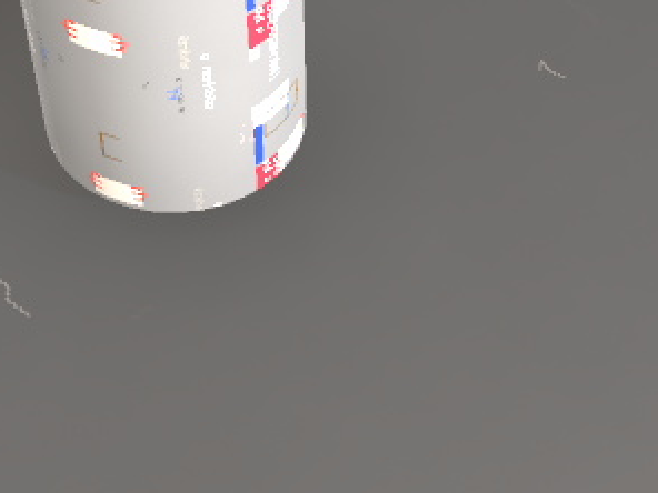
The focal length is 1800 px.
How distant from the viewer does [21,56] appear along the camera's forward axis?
1.772 ft

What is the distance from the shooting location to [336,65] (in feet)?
1.767

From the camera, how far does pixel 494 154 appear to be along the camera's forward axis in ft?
1.695

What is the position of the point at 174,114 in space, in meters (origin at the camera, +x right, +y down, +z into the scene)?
(-0.038, -0.033, 0.466)

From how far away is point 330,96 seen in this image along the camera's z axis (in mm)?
531

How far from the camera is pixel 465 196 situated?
0.507 m

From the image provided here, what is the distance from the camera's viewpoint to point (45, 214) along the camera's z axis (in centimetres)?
50.3

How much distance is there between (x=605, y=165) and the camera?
514 mm

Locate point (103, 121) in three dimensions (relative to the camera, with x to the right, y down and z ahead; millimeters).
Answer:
(-57, -32, 472)

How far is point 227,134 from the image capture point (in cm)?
47.7

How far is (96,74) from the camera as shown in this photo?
45.9cm
